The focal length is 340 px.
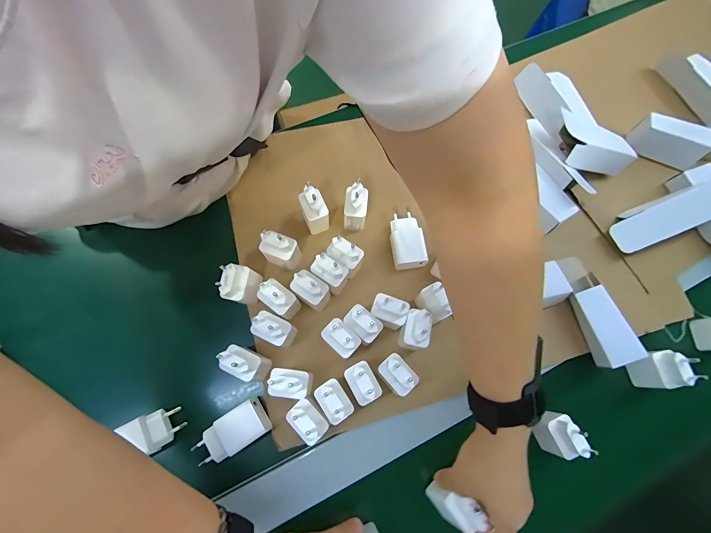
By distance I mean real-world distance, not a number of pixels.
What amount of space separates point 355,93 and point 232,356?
267 mm

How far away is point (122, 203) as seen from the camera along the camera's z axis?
264 mm

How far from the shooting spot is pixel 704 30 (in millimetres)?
637

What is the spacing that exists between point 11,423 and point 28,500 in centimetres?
4.9

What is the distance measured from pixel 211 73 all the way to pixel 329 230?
11.03 inches

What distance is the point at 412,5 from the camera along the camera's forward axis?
0.142 meters

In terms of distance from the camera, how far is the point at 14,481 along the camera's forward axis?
21.0 cm

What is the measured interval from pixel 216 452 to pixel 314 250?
251mm

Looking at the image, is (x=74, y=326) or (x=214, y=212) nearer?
(x=74, y=326)

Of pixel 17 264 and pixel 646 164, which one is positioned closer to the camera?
pixel 17 264

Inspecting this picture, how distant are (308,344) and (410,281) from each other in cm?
14.9

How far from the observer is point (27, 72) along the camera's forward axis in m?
0.133

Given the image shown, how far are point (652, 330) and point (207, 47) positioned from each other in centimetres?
54.8

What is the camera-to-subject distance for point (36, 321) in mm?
340

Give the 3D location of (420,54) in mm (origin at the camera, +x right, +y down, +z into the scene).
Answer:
(30, -97, 154)

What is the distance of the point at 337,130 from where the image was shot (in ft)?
1.617

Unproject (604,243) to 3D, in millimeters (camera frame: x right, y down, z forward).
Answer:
(333, -31, 449)

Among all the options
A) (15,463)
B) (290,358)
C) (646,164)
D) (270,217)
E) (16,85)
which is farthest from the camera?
(646,164)

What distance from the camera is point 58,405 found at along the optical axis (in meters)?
0.248

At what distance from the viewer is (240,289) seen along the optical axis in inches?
14.67

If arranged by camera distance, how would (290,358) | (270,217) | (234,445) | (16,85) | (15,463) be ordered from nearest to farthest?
(16,85) < (15,463) < (234,445) < (290,358) < (270,217)

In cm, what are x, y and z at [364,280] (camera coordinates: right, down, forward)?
(1.1, 1.8, 43.6)

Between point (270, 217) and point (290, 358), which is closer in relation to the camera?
point (290, 358)
